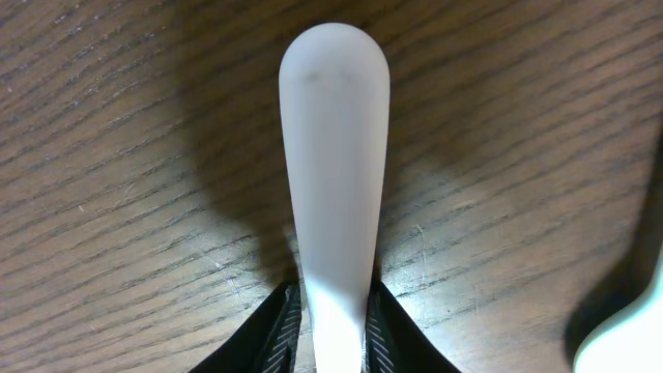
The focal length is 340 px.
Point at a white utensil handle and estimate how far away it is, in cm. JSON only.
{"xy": [335, 70], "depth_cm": 6.7}
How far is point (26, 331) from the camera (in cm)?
10.1
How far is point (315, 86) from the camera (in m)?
0.069
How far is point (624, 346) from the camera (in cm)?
9.1
